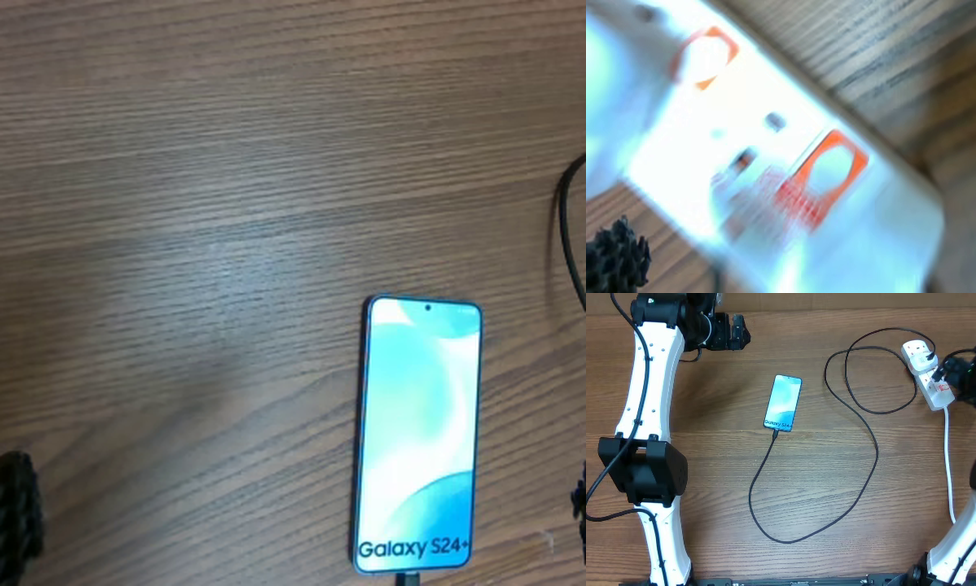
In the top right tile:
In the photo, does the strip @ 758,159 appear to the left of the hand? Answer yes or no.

yes

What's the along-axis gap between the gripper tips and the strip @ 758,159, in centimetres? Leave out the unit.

3.4

